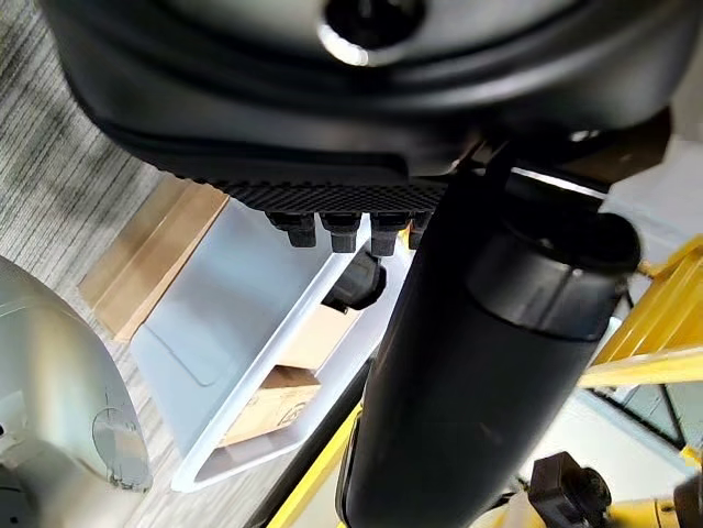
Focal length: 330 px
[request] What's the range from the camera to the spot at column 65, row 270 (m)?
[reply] 0.626 m
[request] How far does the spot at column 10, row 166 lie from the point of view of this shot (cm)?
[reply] 51.0 cm
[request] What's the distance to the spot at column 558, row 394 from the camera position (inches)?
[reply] 2.6 in
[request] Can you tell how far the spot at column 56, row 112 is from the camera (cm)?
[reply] 52.3 cm
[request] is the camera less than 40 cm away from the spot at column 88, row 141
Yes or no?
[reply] no
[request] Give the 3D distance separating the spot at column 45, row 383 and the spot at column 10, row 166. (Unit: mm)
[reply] 577 mm
